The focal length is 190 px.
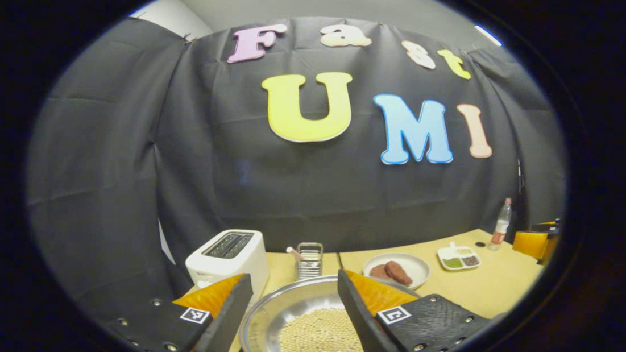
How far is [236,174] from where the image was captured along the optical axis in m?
0.64

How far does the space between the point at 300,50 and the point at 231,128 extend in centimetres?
53.8

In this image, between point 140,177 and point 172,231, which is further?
point 172,231

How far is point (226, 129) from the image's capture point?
2.065 ft

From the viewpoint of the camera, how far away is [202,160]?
62.2 cm

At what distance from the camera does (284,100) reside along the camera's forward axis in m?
0.64

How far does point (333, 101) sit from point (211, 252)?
684mm

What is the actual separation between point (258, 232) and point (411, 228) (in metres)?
0.61

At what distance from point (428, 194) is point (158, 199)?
1162 mm

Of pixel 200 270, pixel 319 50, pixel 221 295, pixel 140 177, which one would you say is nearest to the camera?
pixel 221 295

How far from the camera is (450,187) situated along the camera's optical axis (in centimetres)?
66.1

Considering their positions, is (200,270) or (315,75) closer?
(200,270)

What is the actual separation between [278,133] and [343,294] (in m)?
0.62

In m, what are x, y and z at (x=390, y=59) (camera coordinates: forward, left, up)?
(0.660, -0.402, 0.653)

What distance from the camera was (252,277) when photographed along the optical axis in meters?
0.35

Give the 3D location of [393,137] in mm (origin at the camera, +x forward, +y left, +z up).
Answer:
(663, -321, 173)

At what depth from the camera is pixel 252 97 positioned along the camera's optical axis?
63.7cm

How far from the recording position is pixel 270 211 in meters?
0.65

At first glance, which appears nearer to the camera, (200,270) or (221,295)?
(221,295)

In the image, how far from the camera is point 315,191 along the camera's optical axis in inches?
25.76

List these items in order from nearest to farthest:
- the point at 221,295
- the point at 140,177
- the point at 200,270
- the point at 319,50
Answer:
1. the point at 221,295
2. the point at 200,270
3. the point at 140,177
4. the point at 319,50

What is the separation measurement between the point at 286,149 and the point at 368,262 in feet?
1.71

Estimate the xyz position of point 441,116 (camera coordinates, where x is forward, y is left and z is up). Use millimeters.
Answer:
(664, -618, 324)
